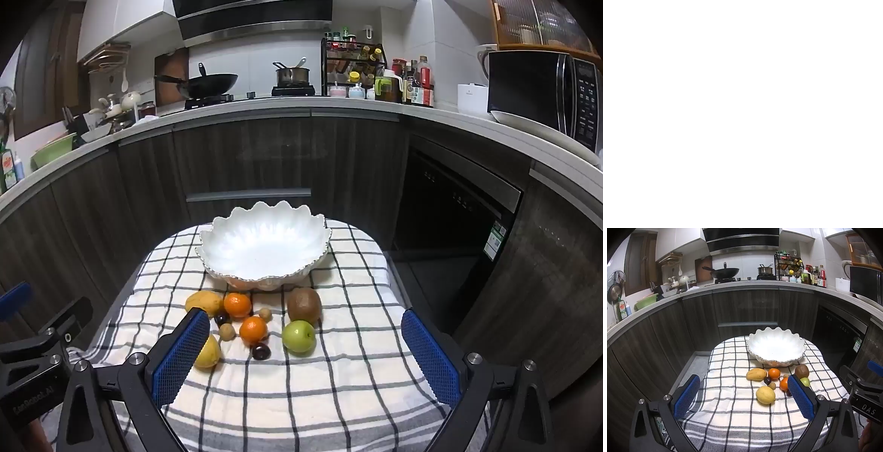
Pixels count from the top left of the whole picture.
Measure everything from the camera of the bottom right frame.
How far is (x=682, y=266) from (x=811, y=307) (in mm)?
1805

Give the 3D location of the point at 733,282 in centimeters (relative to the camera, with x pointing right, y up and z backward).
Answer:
(-8.6, 52.7, -78.3)

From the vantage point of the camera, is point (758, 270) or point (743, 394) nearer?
point (743, 394)

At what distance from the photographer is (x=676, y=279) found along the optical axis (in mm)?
1144

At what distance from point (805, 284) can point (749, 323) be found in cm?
65.3

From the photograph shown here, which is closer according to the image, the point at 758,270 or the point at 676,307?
the point at 676,307

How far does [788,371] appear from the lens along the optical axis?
0.406 metres

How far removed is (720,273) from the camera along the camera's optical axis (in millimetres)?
896

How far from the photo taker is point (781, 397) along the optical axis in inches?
12.27

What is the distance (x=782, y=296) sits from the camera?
82.6cm

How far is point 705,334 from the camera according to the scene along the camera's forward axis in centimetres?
111.6

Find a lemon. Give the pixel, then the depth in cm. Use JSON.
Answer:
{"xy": [765, 394], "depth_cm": 28.1}

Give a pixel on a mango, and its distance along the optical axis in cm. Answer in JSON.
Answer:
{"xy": [756, 374], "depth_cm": 37.6}

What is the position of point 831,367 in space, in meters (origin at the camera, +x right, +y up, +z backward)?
(0.713, -0.183, -0.631)

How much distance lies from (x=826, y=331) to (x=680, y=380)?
1481mm

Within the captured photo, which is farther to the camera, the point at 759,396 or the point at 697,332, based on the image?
the point at 697,332

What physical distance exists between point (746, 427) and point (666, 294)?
4.083ft

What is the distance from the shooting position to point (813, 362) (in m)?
0.427

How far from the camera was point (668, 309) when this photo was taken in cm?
75.8
